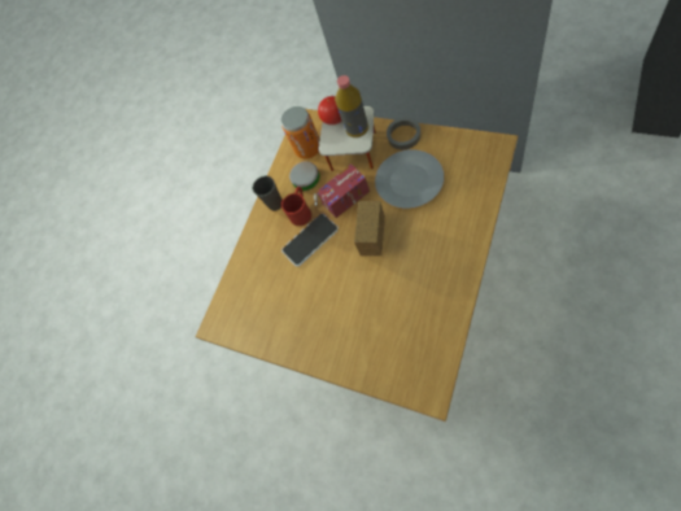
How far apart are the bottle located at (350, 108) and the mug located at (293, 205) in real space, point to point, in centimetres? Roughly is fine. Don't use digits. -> thirty-two centimetres
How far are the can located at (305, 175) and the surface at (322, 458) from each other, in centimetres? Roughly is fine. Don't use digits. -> ninety-nine centimetres
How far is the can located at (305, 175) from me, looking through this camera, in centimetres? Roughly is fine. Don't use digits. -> one hundred forty-two centimetres
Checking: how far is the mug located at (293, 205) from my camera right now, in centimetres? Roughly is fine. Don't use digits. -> one hundred forty-one centimetres
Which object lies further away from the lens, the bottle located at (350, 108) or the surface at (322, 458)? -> the surface at (322, 458)
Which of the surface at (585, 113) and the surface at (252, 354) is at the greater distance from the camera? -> the surface at (585, 113)
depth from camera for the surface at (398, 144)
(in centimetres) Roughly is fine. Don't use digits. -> one hundred forty-one centimetres
